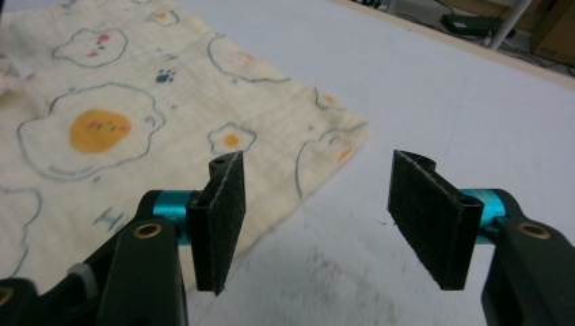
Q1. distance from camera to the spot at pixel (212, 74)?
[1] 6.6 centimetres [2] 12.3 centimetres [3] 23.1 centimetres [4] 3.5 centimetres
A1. 3

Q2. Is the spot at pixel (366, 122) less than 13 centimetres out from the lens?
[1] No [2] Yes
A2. 1

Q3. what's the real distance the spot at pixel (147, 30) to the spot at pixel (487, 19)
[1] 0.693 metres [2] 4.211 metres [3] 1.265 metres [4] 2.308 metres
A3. 4

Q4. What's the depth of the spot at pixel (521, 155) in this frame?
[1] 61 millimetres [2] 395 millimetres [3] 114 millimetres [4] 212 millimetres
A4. 4

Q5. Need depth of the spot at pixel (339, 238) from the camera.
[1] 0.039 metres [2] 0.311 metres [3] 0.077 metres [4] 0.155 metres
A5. 4

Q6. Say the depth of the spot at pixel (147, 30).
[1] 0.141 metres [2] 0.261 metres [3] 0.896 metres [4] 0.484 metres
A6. 2

